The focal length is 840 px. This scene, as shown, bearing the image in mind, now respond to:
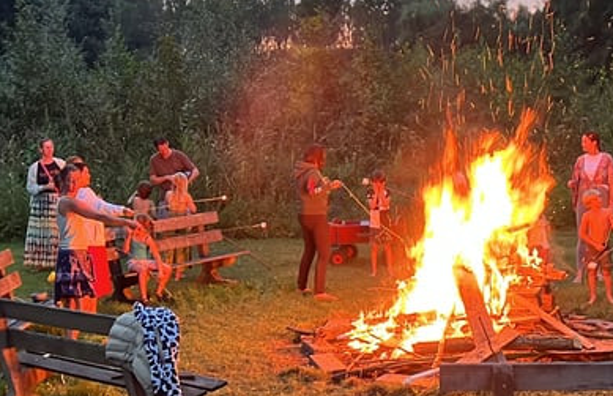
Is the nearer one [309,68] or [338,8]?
[309,68]

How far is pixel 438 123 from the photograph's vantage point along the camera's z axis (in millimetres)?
18907

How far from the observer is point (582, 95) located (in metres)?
18.3

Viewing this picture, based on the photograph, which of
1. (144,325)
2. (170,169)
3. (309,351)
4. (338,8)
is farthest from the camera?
(338,8)

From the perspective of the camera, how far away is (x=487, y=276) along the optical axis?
924 cm

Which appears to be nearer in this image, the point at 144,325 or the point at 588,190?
the point at 144,325

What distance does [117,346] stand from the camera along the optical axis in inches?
231

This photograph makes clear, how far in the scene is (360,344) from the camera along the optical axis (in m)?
8.47

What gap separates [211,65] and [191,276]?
9.09 m

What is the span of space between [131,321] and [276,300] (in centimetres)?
505

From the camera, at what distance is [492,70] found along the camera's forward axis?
63.3ft

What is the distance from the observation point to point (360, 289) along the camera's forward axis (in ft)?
37.9

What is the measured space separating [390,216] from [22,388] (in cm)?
793

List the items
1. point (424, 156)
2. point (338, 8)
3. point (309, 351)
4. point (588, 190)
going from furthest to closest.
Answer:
point (338, 8) > point (424, 156) > point (588, 190) > point (309, 351)

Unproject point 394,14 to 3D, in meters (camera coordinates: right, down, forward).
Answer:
(4.43, -9.15, 41.50)

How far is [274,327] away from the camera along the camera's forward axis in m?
9.59

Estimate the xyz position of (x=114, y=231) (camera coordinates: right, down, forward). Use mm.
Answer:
(-2575, 438, 11556)

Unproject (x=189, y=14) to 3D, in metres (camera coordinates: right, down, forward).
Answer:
(-3.14, -4.97, 22.90)

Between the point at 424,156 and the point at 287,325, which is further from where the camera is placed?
the point at 424,156

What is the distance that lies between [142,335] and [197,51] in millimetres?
16286

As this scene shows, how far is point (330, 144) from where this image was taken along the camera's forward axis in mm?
19168

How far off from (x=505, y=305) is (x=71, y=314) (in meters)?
4.65

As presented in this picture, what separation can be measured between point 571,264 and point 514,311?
4455 millimetres
